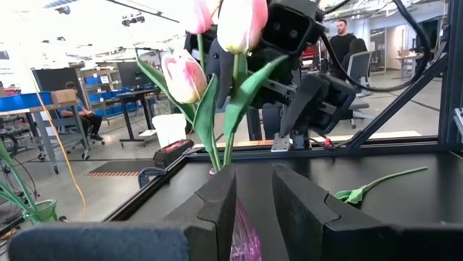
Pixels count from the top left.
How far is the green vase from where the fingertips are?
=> 332 mm
